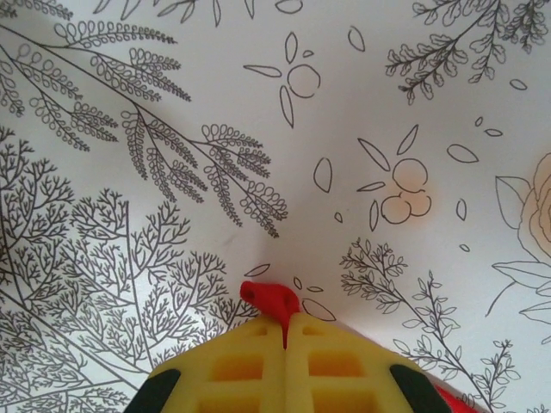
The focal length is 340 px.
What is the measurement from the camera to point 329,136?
0.284 feet

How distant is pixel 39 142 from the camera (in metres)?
0.086

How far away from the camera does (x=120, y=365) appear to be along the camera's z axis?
0.099 m

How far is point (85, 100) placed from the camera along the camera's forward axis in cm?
8.4

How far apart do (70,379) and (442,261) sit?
115 millimetres

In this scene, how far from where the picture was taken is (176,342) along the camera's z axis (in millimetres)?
98

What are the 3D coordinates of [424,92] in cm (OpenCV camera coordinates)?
(3.7, -2.9, 8.5)

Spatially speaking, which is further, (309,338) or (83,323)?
(83,323)

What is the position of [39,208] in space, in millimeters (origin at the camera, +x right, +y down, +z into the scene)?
(-65, 0, 90)

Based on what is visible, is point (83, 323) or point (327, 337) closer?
point (327, 337)

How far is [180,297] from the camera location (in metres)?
0.095

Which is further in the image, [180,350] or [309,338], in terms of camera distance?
[180,350]

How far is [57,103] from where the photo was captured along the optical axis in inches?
3.33

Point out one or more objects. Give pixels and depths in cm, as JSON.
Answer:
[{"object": "red cloth", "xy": [268, 299], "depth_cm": 9.1}]

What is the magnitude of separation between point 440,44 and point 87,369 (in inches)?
5.24

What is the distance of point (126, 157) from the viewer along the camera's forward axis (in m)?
0.087

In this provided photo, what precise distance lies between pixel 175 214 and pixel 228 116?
0.030m

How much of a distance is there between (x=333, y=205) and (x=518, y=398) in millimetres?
85
